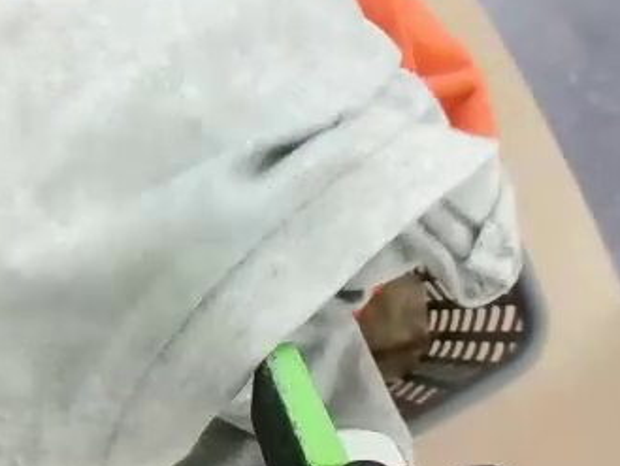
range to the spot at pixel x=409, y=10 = 25 cm.
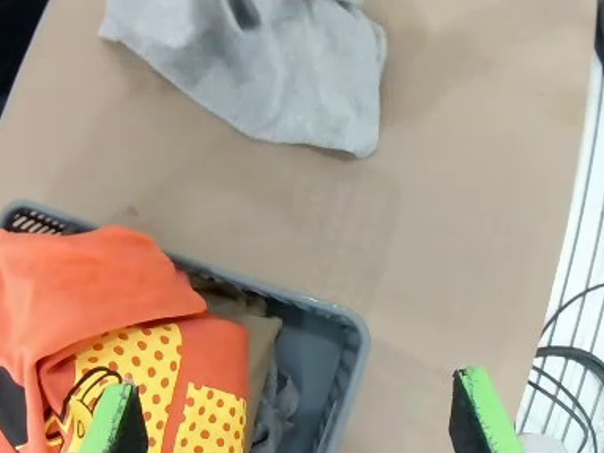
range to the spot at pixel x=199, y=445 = 35 cm.
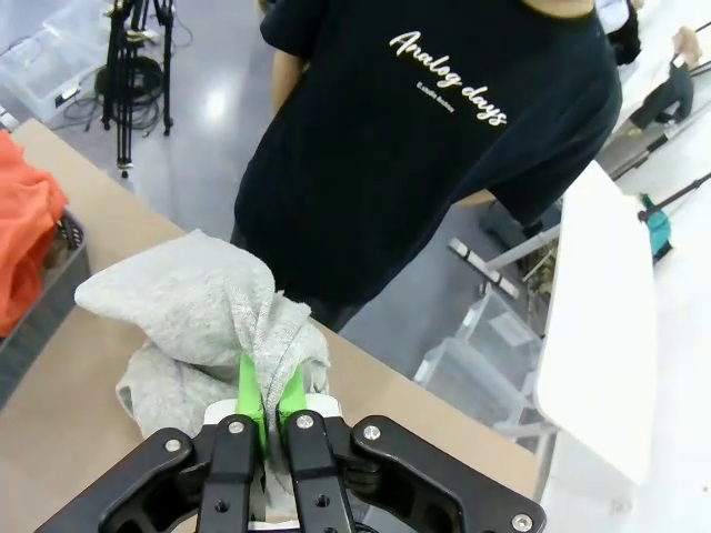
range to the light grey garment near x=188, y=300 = 15 cm.
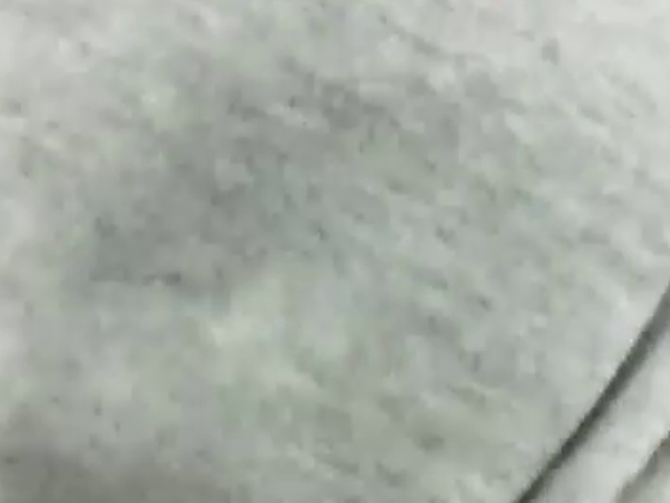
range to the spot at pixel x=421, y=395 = 6 cm.
